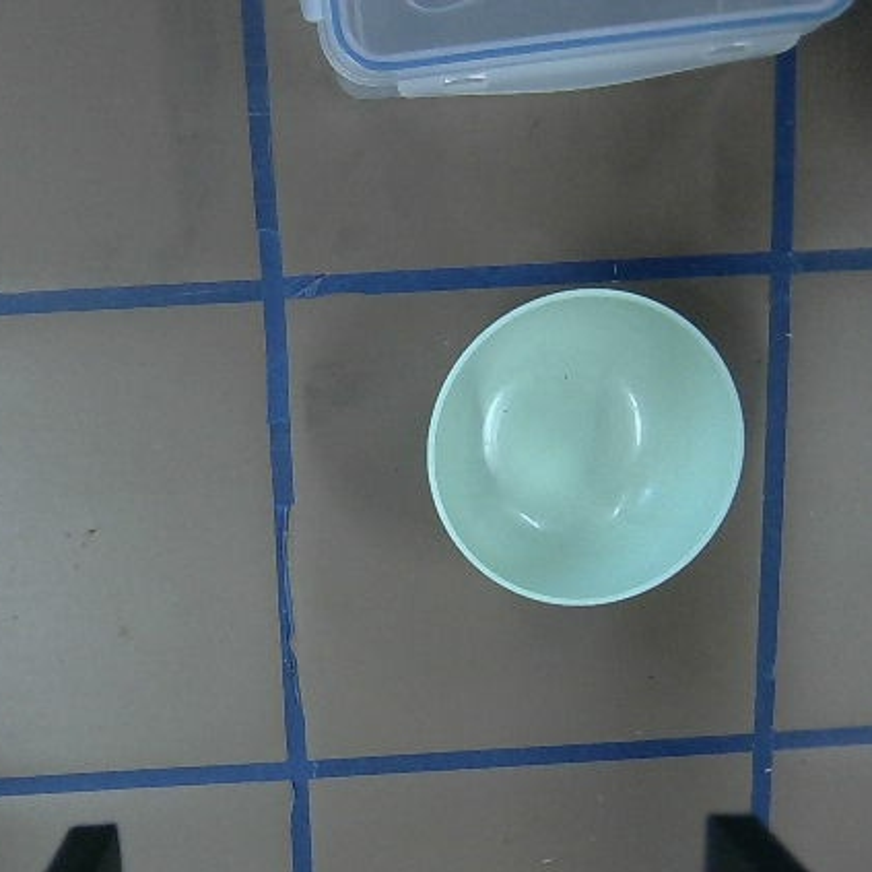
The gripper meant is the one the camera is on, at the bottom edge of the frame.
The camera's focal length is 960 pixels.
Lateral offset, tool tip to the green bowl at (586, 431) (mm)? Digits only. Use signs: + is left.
-106
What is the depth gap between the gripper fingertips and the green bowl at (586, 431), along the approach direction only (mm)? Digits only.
306
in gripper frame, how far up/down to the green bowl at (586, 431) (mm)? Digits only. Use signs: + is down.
-54
